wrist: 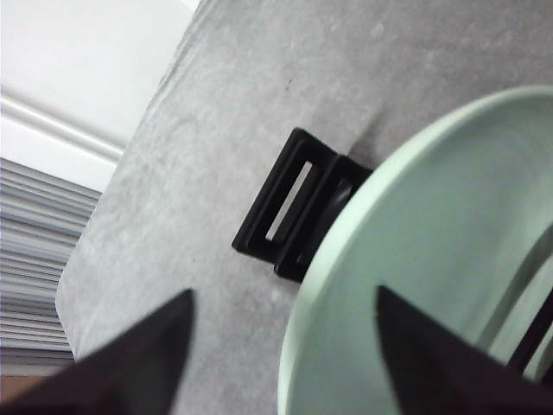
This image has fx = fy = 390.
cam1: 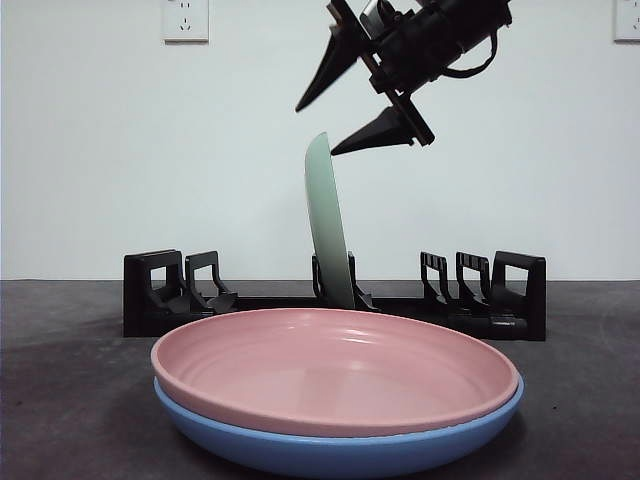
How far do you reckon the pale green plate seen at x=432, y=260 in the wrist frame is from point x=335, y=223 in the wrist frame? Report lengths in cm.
7.2 centimeters.
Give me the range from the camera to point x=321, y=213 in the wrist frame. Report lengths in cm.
31.1 centimeters.
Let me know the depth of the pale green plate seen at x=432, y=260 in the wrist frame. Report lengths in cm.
17.0 centimeters.
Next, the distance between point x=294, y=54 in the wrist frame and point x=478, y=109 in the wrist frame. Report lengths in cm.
40.7 centimeters.
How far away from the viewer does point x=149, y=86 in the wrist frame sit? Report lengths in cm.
139.5 centimeters.
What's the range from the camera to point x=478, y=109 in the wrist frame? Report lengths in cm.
12.1 centimeters.
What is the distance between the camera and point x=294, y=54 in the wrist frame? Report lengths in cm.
49.1 centimeters.
